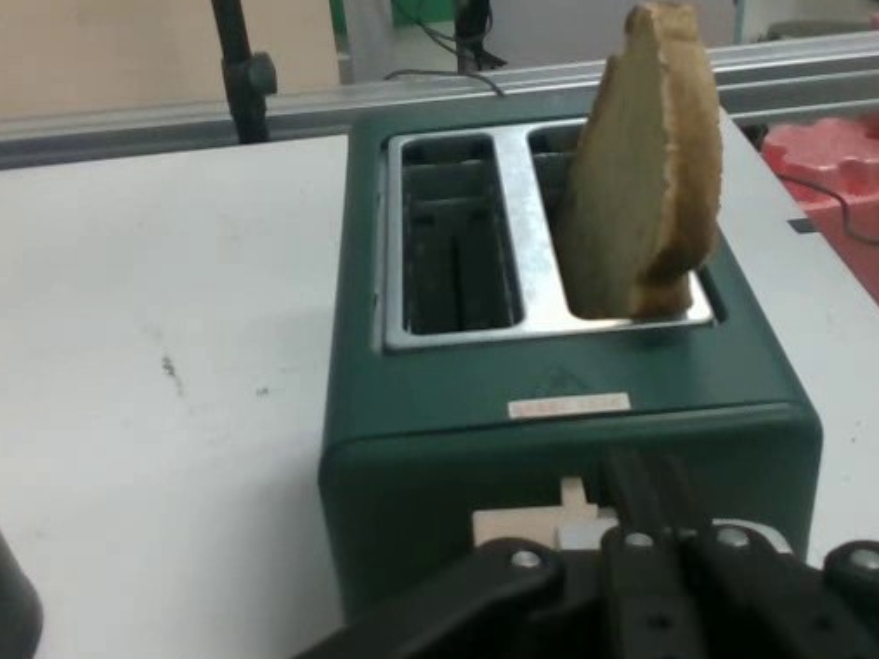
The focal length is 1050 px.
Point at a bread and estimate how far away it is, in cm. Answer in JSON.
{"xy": [642, 202], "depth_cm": 30.1}
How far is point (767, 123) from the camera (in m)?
1.068
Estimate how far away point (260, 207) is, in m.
0.731
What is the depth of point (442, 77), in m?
1.049
